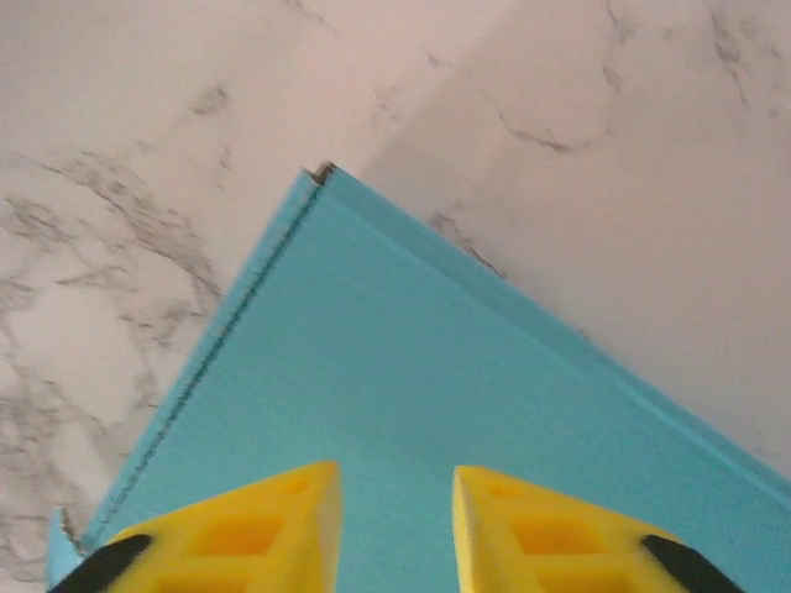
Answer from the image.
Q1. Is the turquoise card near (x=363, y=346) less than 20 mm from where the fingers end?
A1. No.

